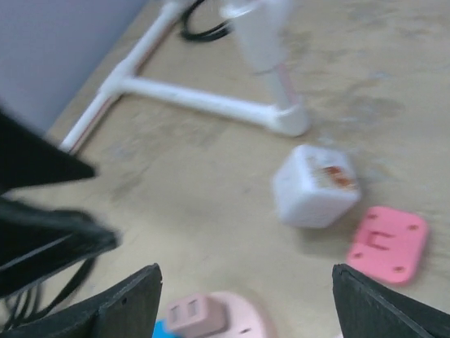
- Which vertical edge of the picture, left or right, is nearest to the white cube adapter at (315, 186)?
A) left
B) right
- B
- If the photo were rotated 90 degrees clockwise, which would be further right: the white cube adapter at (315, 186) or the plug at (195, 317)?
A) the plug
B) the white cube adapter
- B
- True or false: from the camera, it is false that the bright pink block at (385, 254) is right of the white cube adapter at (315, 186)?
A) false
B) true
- A
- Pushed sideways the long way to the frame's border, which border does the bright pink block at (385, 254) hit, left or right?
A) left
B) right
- A
